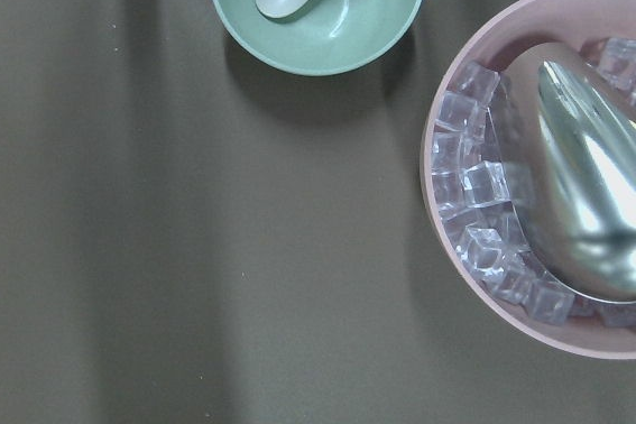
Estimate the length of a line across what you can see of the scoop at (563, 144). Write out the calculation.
Real span ≈ 13.9 cm
Opposite edges: (563, 44), (563, 282)
Span in pixels = 282 - 44 = 238 px
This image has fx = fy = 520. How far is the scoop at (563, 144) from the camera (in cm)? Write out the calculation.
Distance from the camera = focal length * real span / span in pixels = 520 * 13.9 / 238 = 30.4 cm
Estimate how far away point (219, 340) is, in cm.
35.6
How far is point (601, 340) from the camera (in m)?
0.279
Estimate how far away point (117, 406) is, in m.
0.352
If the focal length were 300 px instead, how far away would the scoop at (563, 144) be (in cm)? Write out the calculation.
Distance from the camera = focal length * real span / span in pixels = 300 * 13.9 / 238 = 17.5 cm
